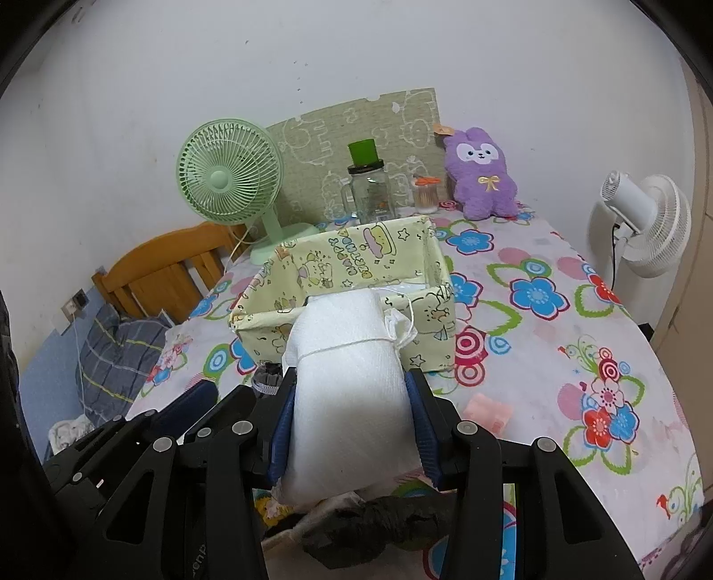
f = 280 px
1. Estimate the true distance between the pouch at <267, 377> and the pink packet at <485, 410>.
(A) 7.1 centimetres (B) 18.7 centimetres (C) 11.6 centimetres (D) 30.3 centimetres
(B) 18.7 centimetres
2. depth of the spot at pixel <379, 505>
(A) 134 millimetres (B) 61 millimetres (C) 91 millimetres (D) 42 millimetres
(A) 134 millimetres
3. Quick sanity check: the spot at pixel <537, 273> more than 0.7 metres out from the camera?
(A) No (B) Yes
(A) No
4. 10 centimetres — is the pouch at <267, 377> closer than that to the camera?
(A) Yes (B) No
(B) No
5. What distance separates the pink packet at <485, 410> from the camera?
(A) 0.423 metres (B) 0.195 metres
(B) 0.195 metres
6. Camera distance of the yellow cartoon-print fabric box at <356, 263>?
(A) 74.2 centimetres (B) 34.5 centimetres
(B) 34.5 centimetres
